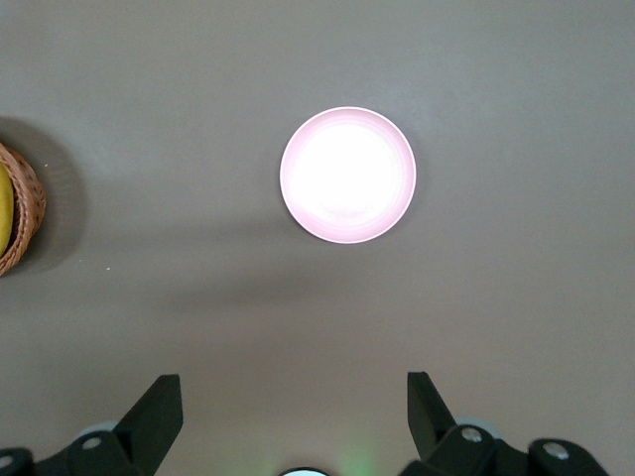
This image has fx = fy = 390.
distance left right from fingers to the pink plate at pixel x=347, y=169? Say it as you would aloud. Answer: Right six centimetres.
What distance along the pointing axis separates the jaws from the pink plate at pixel x=347, y=169? Say it as you would aloud. Answer: Forty-two centimetres.
Please tell me how far I should go up or down in the gripper frame to center on the pink plate at pixel x=347, y=169. Say it as you would aloud. Answer: Up twelve centimetres.
